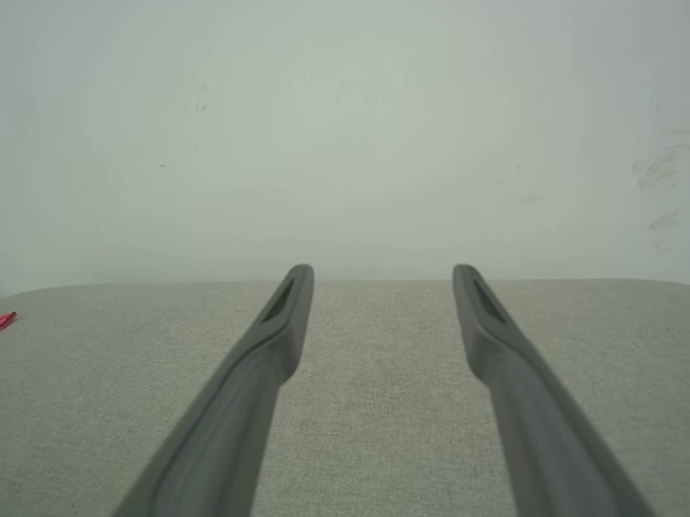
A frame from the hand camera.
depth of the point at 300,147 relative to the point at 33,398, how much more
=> 10.2 inches
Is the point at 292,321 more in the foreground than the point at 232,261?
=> yep
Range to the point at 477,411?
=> 10.1 inches
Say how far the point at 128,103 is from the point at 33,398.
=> 20.0 inches
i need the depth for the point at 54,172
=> 28.8 inches
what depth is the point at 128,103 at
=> 25.1 inches
